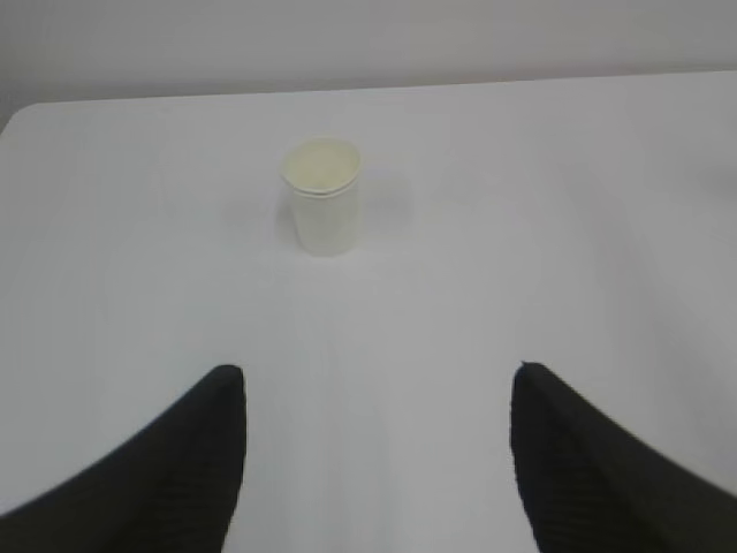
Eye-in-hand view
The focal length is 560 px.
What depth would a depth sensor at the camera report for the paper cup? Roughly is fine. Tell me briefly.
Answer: The depth is 450 mm.
